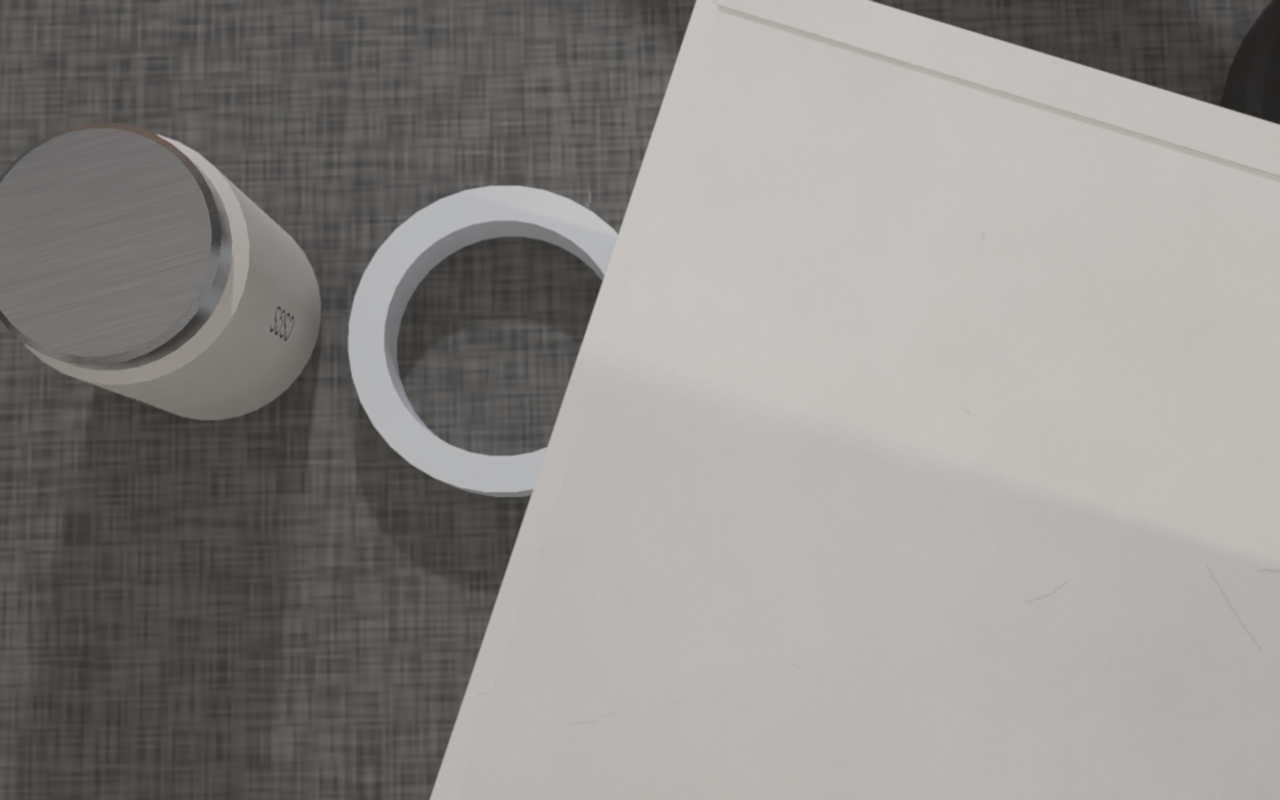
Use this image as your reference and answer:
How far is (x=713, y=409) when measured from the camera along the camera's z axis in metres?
0.273

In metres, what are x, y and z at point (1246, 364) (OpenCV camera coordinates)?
(0.098, -0.006, 0.271)

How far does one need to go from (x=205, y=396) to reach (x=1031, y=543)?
30.7cm

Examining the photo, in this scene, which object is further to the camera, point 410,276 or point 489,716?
point 410,276

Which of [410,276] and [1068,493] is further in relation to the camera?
[410,276]

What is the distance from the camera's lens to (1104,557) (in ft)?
0.880

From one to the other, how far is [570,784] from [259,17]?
1.253ft

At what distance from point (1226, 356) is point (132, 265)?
289 mm

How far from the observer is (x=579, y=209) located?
539 millimetres

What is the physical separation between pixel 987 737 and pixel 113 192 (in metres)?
0.288

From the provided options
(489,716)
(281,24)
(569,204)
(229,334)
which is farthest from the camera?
(281,24)

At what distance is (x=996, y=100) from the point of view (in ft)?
0.910

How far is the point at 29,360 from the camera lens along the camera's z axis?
0.563 meters

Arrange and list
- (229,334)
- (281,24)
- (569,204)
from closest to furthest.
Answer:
(229,334)
(569,204)
(281,24)

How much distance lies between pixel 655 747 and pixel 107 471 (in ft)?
1.125

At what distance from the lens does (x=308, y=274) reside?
1.786 ft

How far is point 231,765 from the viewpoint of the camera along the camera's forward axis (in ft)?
1.788

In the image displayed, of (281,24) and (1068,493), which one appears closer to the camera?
(1068,493)

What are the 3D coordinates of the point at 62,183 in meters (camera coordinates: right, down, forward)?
(-0.154, -0.058, 0.448)

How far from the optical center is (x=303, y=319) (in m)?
0.533

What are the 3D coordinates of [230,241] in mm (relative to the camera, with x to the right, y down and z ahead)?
(-111, -43, 457)

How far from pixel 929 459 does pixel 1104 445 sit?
0.092 ft

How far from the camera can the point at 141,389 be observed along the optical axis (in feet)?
1.552
